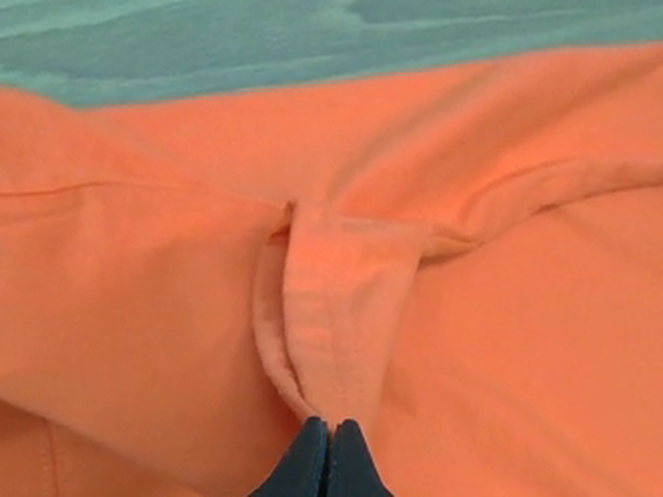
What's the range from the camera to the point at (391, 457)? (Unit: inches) I'd estimate 12.6 in.
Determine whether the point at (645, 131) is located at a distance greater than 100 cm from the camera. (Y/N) N
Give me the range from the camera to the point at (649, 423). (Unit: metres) I'd say 0.387 m.
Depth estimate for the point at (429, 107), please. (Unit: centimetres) Around 38.5 cm.
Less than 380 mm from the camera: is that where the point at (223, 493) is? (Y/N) Y
